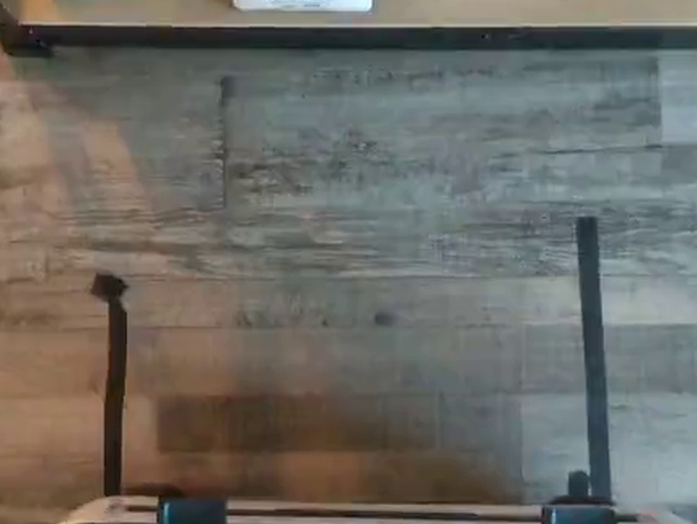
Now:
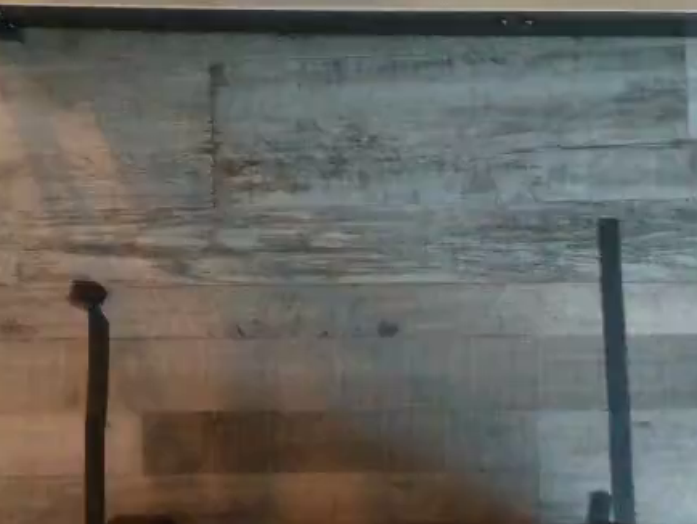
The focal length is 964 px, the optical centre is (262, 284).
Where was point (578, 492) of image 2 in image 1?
[559, 472]
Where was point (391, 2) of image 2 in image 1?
[383, 19]
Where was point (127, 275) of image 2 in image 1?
[144, 270]
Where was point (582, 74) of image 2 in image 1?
[562, 85]
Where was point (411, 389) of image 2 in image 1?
[405, 375]
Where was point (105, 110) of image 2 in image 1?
[125, 119]
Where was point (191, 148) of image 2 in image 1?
[204, 154]
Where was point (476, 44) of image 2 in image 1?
[464, 58]
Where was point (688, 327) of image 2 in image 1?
[662, 318]
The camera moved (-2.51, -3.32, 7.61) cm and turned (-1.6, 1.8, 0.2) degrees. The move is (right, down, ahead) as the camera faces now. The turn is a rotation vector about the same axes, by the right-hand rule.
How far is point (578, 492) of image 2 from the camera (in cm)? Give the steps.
In image 1: (559, 472)
Lens distortion: small
Without the rotation = (559, 472) rotated by (1.6, -1.8, -0.2) degrees = (525, 442)
Parallax in x = 525 - 578 = -53 px
Pixels from centre = 525 - 262 = 263 px
Depth = (focal length × move right - pixels from centre × move ahead) / parallax = (964 × (-2.51) - 263 × 7.61) / (-53) = (-2419.64 - 2001.43) / (-53) = -4421.07 / (-53) = 83.4 cm
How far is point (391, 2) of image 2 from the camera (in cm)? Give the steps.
In image 1: (383, 19)
Lens distortion: small
Without the rotation = (383, 19) rotated by (1.6, -1.8, -0.2) degrees = (352, -10)
Parallax in x = 352 - 391 = -39 px
Pixels from centre = 352 - 262 = 90 px
Depth = (focal length × move right - pixels from centre × move ahead) / parallax = (964 × (-2.51) - 90 × 7.61) / (-39) = (-2419.64 - 684.9) / (-39) = -3104.54 / (-39) = 79.6 cm
